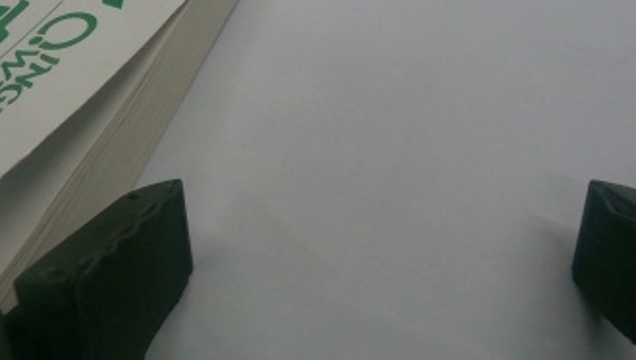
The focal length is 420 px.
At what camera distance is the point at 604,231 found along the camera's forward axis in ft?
0.240

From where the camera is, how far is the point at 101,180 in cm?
9.5

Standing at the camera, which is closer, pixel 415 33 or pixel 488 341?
pixel 488 341

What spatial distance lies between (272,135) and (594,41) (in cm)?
10.4

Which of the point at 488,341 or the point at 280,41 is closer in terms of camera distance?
the point at 488,341

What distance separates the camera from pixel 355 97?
0.120m

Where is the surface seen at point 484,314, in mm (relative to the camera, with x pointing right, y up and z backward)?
(37, -30, -92)

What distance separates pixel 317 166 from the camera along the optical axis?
11.1 centimetres

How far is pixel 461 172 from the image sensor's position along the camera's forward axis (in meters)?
0.107

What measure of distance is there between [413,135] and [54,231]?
0.086 m

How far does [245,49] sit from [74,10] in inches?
1.79

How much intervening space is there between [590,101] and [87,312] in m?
0.129

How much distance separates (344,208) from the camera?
10.5cm

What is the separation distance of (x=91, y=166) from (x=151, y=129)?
2.3 centimetres

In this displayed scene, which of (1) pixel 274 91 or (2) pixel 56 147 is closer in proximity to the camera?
(2) pixel 56 147

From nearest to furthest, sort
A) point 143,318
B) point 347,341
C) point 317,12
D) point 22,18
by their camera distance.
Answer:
point 143,318 → point 347,341 → point 22,18 → point 317,12

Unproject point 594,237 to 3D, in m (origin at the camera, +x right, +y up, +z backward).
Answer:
(0.052, -0.011, -0.076)

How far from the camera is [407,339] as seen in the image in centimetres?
9.1

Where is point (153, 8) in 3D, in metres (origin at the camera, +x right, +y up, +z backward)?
(-0.043, 0.045, -0.111)

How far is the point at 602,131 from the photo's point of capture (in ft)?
0.360

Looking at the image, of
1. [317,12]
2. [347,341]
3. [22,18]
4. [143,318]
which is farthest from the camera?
[317,12]

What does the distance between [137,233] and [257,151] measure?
50 millimetres

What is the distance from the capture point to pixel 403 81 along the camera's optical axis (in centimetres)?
12.1
